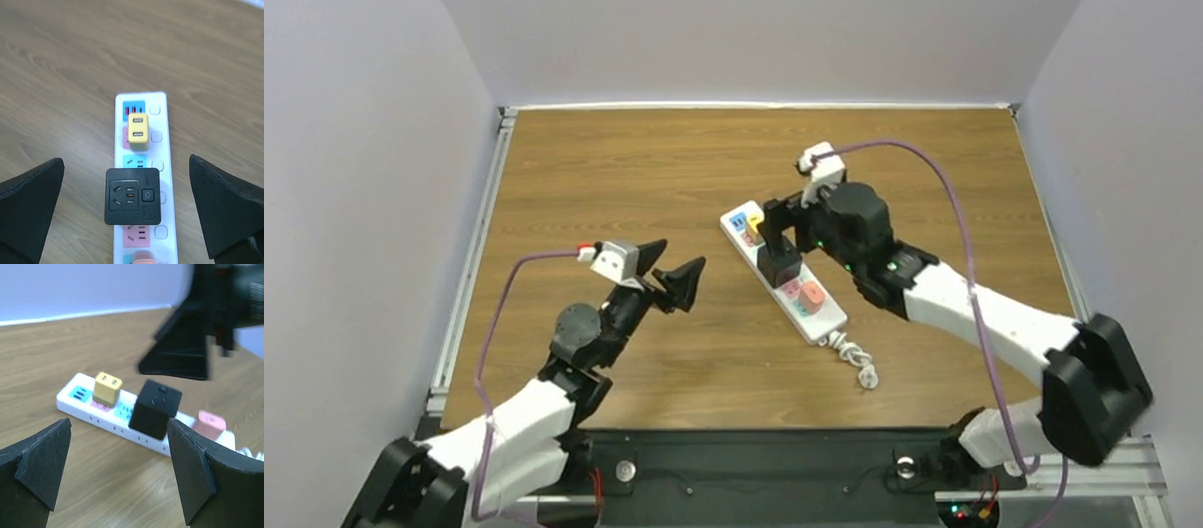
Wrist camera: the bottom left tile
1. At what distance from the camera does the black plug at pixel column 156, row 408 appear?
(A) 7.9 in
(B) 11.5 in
(B)
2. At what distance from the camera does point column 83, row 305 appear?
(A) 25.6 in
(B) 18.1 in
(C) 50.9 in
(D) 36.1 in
(A)
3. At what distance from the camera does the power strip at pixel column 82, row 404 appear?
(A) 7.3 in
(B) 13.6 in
(B)
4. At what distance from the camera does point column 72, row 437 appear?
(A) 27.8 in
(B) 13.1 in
(B)
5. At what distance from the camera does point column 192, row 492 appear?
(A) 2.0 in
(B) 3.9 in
(B)
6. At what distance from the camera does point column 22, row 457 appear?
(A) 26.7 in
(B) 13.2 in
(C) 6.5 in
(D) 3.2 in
(D)
